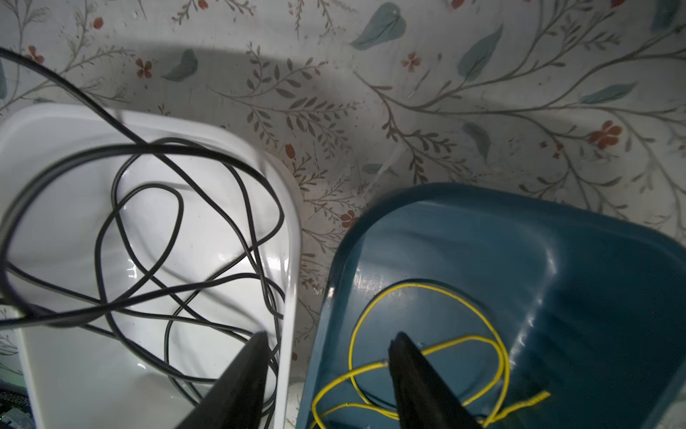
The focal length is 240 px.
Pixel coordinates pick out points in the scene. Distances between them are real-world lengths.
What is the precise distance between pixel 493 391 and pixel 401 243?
0.138 meters

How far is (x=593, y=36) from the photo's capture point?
5.34 inches

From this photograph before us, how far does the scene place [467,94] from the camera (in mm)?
148

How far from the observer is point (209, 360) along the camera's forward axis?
216 mm

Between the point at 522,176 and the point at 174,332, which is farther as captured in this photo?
the point at 174,332

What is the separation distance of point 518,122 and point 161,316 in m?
0.299

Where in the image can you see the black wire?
(167, 149)

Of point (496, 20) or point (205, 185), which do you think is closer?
point (496, 20)

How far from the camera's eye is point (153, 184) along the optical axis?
0.590ft

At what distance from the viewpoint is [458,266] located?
17.3cm

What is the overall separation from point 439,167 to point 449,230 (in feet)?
0.135

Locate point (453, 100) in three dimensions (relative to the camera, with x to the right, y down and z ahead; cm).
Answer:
(7.7, -6.3, 15.0)

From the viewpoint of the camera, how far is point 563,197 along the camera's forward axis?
0.156 meters

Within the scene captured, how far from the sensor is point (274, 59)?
0.508ft

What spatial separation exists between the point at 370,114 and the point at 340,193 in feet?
0.174

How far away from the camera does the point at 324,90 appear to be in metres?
0.156

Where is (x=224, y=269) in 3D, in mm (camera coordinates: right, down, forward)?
(-84, 45, 192)

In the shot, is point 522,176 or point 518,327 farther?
point 518,327

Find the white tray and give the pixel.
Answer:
(293, 238)
